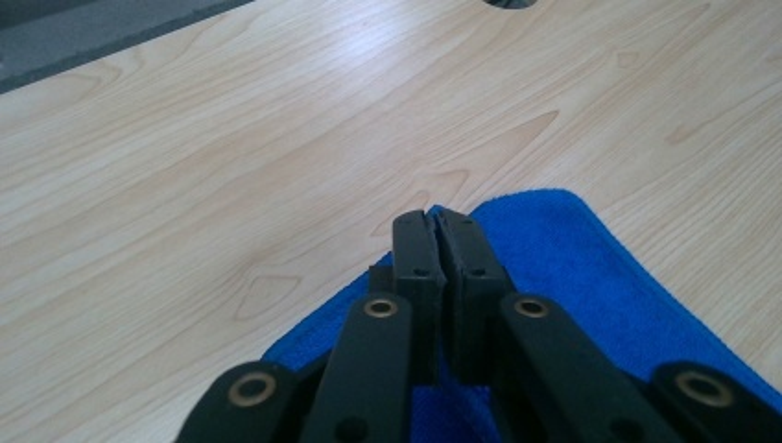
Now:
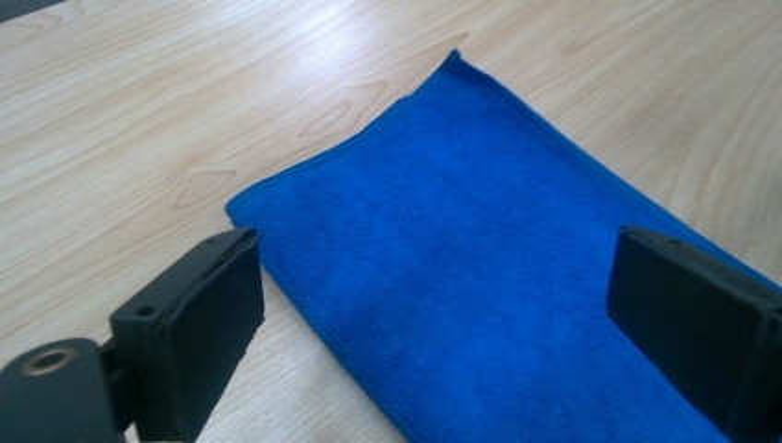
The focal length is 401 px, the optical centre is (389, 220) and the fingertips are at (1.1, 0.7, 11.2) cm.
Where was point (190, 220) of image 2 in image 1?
[251, 338]
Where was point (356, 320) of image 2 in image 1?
out of view
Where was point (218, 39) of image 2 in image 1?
[284, 104]
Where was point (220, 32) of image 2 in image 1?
[286, 94]
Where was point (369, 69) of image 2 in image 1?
[449, 152]
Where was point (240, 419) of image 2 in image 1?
out of view
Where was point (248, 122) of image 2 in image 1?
[314, 214]
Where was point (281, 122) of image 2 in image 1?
[351, 216]
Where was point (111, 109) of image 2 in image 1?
[168, 187]
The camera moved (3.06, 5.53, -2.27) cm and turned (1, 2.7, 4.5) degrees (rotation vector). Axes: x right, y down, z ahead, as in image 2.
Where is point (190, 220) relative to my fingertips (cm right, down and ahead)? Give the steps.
Same point in image 1: (251, 338)
Lens distortion: small
With the camera's turn undone = (251, 338) rotated by (-1, -2.7, -4.5) degrees = (239, 359)
Disparity in y = 359 - 220 = 139 px
Pixels from centre = 359 - 220 = 139 px
Depth = (focal length · move down - pixels from centre · move ahead) / disparity = (401 · 5.53 - 139 · (-2.27)) / 139 = (2217.53 - (-315.53)) / 139 = 2533.06 / 139 = 18.2 cm
Right of the camera = (x - centre x) · depth / focal length = (190 - 389) · 18.2 / 401 = -9.0 cm
Down from the camera = (y - centre y) · depth / focal length = (220 - 220) · 18.2 / 401 = 0.0 cm
Offset = (right, down, depth) - fingertips = (-9.0, 0.0, 18.2) - (1.1, 0.7, 11.2) = (-10.1, -0.7, 7.0) cm
If I closed now, would that point be between the fingertips? no
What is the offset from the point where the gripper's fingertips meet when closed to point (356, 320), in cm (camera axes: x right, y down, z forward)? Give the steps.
Same point in image 1: out of view, so can't triangulate
Depth by eye ≈ 15.9 cm
Right of the camera = (x - centre x) · depth / focal length = (356 - 389) · 15.9 / 401 = -1.3 cm
Down from the camera = (y - centre y) · depth / focal length = (320 - 220) · 15.9 / 401 = 4.0 cm
Offset = (right, down, depth) - fingertips = (-1.3, 4.0, 15.9) - (1.1, 0.7, 11.2) = (-2.4, 3.3, 4.7) cm
If I closed now, would that point be between the fingertips? no
